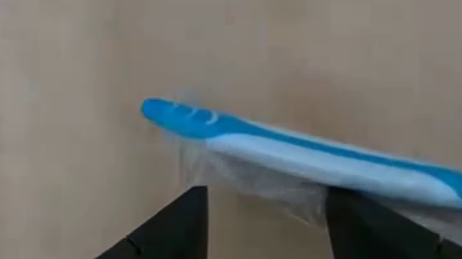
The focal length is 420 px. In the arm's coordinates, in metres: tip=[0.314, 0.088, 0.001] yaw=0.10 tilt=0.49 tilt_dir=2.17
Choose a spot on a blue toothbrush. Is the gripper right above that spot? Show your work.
Blue toothbrush: pixel (369, 170)
Where the gripper would land: (268, 199)
Gap right in the image ≈ 0.024 m
Gap up in the image ≈ 0.009 m
Image right, in the arm's axes = (cos(yaw), sin(yaw)) = (cos(0.10), sin(0.10)) = (0.995, 0.100)
Image up, in the arm's axes = (-sin(yaw), cos(yaw)) = (-0.100, 0.995)
Move = gap right × image right + gap up × image up = 0.024 × (0.995, 0.100) + 0.009 × (-0.100, 0.995) = (0.023, 0.011) m
New position = tip + move = (0.314, 0.088) + (0.023, 0.011) = (0.337, 0.099) m
Length of the move = √(0.023² + 0.011²) = 0.025 m
Lined up (within 0.02 m)? 0.025 ≥ 0.02, so no
